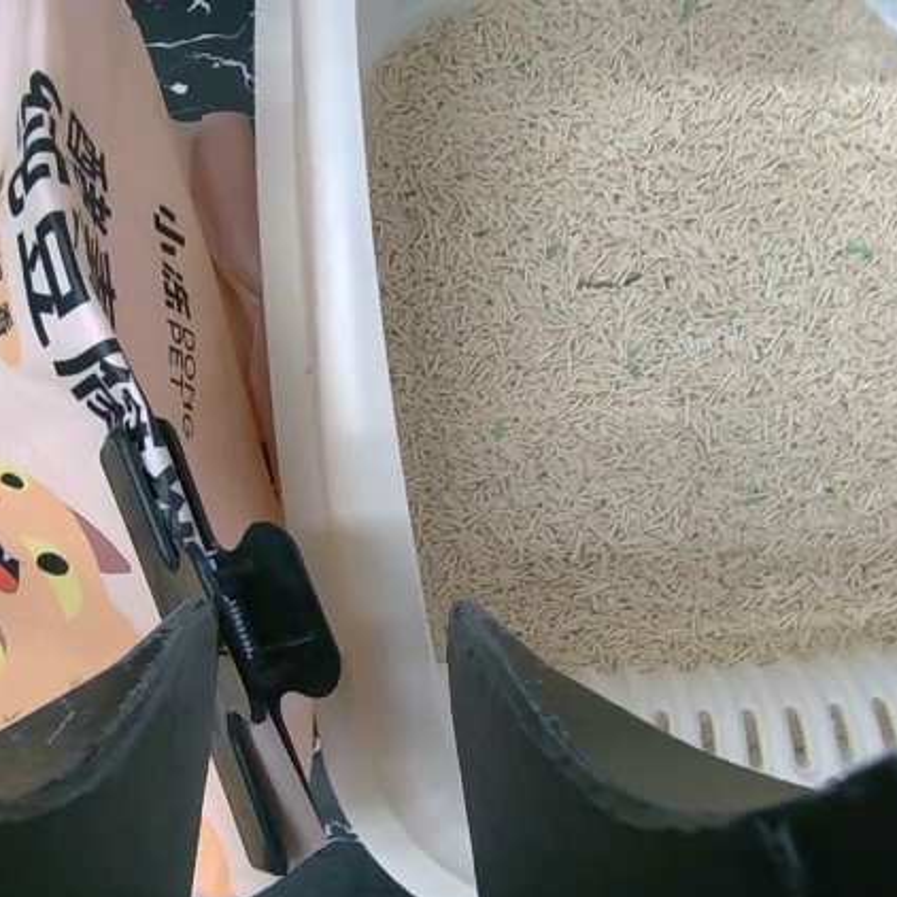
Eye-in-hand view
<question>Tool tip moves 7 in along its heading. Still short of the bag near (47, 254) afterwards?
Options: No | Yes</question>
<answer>No</answer>
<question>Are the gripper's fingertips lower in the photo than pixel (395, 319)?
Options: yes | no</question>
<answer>yes</answer>
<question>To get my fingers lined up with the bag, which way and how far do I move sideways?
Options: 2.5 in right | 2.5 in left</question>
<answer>2.5 in left</answer>
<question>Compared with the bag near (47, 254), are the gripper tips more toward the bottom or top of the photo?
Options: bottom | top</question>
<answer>bottom</answer>
